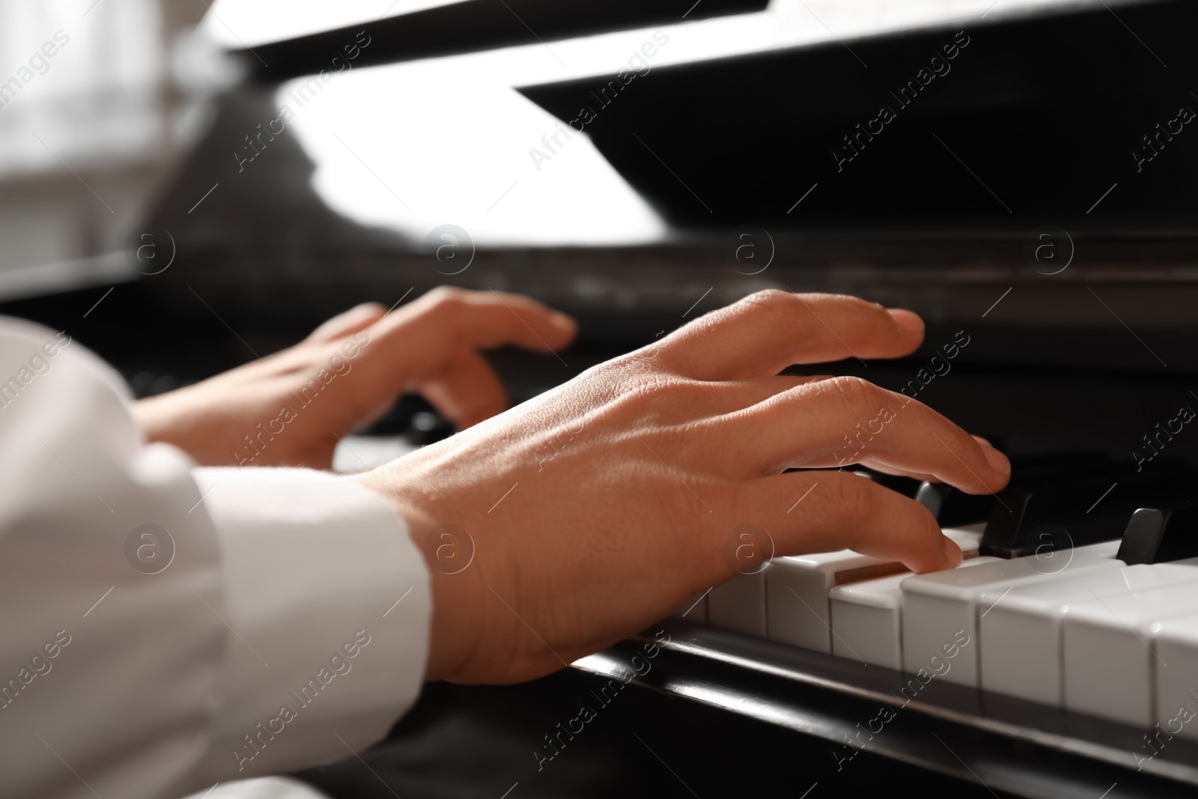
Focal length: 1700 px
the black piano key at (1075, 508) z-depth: 19.7 inches
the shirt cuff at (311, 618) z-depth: 17.9 inches
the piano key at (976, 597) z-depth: 17.0 inches
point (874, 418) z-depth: 18.8 inches
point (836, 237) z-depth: 24.1 inches
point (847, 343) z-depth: 20.8 inches
